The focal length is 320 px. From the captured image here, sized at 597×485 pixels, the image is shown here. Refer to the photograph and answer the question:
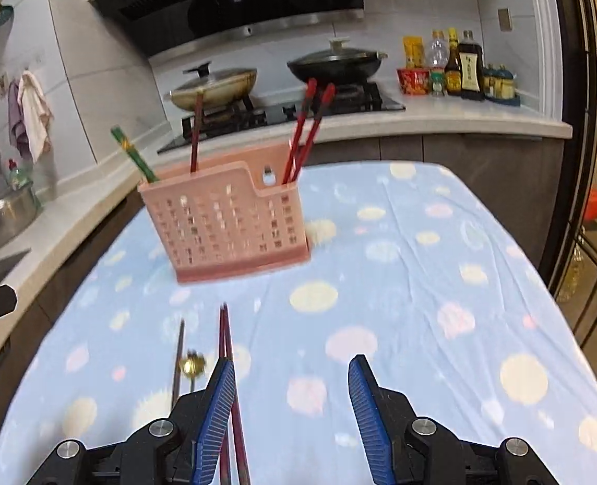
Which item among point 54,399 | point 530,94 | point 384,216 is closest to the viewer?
point 54,399

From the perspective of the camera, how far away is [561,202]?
2.743 feet

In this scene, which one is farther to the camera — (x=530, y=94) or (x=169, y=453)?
(x=530, y=94)

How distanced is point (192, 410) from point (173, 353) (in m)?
0.264

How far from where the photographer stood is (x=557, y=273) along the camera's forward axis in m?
0.946

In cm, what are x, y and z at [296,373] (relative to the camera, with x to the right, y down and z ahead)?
(-0.2, 11.6, 27.2)

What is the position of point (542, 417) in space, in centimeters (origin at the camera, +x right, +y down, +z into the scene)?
(20.6, 13.5, 18.1)

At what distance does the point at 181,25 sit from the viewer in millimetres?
996

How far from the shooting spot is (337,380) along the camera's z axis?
0.259 metres

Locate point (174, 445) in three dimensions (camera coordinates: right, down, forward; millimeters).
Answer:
(-31, 50, 65)

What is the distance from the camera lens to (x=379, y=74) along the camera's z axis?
1.199 m

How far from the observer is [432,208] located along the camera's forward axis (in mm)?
476

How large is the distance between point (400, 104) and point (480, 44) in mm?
703

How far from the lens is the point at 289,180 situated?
0.370 metres

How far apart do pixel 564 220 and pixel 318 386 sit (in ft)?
3.735

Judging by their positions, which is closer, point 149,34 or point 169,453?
point 169,453

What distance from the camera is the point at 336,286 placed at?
0.361 m

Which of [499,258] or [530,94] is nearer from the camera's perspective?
[499,258]

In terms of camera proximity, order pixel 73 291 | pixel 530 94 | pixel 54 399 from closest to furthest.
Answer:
pixel 54 399 → pixel 73 291 → pixel 530 94

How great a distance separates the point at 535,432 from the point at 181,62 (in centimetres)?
153.8

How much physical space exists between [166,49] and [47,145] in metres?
0.628

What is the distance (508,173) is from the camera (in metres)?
0.808

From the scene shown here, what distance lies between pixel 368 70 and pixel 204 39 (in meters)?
0.670
